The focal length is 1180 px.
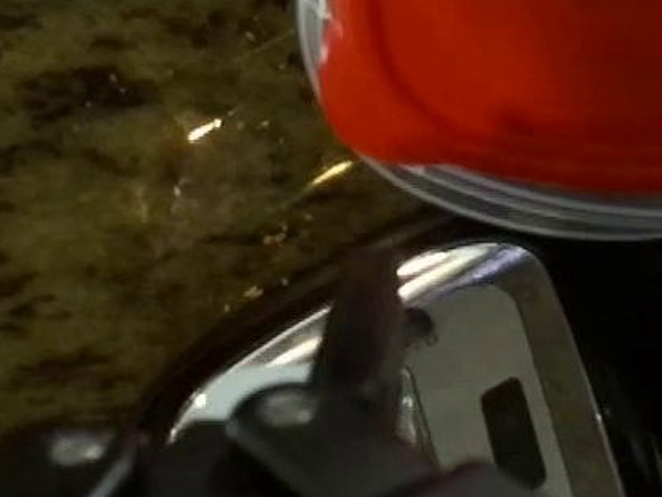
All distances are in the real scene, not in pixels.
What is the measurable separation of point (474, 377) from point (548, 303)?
0.029m

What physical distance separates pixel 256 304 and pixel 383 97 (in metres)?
0.150

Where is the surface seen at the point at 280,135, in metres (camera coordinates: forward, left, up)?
(0.371, 0.015, 0.035)

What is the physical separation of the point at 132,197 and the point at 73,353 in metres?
0.063

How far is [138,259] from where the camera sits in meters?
0.390

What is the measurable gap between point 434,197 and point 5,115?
13.6cm

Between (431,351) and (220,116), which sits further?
(220,116)

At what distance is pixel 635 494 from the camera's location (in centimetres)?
27.5

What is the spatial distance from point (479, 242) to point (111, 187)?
4.51 inches

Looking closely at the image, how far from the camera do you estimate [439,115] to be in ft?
0.848

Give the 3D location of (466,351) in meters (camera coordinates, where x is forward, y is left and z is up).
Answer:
(0.328, -0.038, -0.029)

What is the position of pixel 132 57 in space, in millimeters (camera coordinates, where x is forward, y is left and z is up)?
(350, 57, 56)

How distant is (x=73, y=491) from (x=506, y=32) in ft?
0.570

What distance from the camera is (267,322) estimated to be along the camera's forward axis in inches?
14.60

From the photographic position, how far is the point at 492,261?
0.343 meters

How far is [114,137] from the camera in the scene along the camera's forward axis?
36.4 cm

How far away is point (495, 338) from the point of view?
0.324 meters

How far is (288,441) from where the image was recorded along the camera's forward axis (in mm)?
113

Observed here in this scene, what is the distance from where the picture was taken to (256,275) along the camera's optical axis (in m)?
0.400
